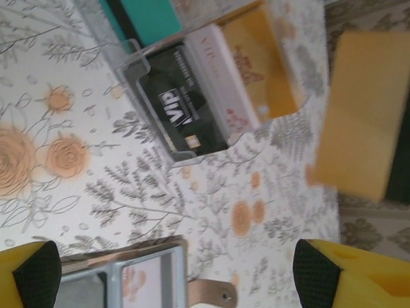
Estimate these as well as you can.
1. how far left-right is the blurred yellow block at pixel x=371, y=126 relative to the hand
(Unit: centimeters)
Right by 10.3 centimeters.
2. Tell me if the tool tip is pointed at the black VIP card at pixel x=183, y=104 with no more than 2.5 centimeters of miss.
Yes.
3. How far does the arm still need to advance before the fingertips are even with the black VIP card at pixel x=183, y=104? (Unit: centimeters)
About 16.1 centimeters.
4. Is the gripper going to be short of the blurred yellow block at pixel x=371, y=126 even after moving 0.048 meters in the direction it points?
Yes.
